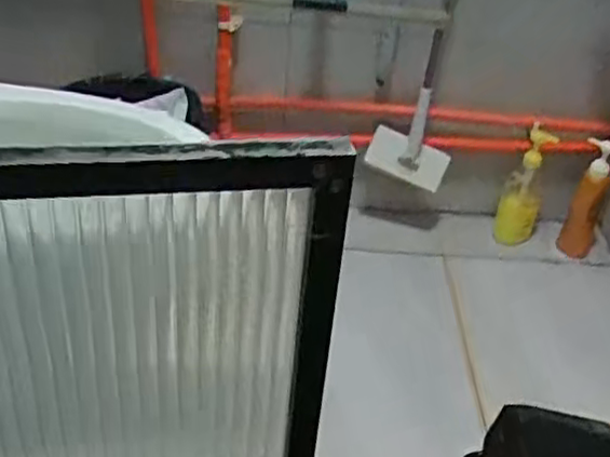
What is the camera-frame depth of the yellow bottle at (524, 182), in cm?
157.9
